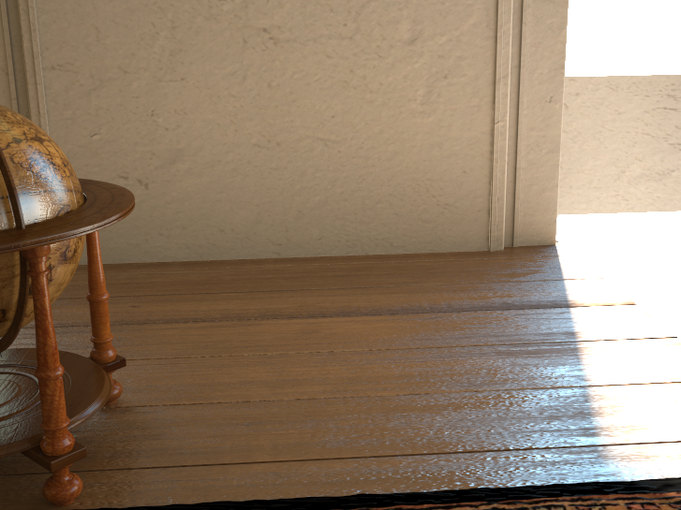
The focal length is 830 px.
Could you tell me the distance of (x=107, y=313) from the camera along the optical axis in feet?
11.7

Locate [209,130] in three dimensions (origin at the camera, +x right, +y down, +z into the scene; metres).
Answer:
(-0.88, -0.84, 5.56)

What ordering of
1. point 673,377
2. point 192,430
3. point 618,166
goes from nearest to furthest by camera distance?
point 192,430, point 673,377, point 618,166

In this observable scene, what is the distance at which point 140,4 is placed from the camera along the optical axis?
530 centimetres

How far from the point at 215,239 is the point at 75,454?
3014mm

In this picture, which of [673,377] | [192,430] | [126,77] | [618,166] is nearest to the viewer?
[192,430]

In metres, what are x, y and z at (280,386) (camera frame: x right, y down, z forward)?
(-0.28, 0.60, 3.83)

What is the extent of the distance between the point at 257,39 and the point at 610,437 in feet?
11.2

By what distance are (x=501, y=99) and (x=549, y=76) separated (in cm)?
39

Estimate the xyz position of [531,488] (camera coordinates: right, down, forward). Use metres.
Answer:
(0.67, 0.82, 2.94)

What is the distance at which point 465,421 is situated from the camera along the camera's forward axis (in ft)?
11.4

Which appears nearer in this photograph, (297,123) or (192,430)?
(192,430)

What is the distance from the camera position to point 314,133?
562cm

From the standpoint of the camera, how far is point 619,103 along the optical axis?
6726mm

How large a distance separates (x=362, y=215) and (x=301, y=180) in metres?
0.50

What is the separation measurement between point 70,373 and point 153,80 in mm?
2615

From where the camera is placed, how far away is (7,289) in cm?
278

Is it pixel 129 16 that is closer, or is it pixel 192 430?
pixel 192 430

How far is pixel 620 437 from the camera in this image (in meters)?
3.32

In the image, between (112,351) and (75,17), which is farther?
(75,17)

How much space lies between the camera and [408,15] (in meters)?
5.44

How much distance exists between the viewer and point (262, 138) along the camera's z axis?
18.4 feet

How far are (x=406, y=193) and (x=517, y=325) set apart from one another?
1.58 metres
